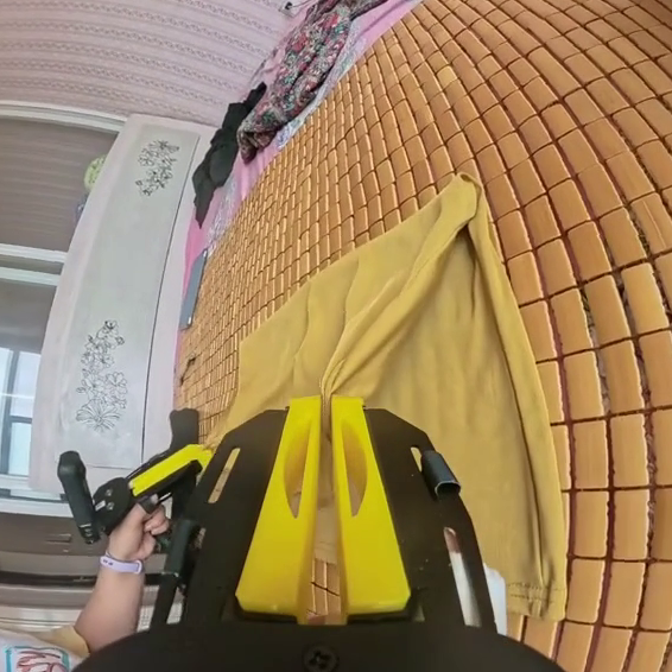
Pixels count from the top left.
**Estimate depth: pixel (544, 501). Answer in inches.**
5.9 inches

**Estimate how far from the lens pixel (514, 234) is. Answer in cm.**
21.2 centimetres

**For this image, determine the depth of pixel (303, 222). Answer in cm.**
48.6 centimetres

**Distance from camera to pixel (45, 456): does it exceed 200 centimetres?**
no

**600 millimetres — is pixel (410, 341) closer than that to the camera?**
yes

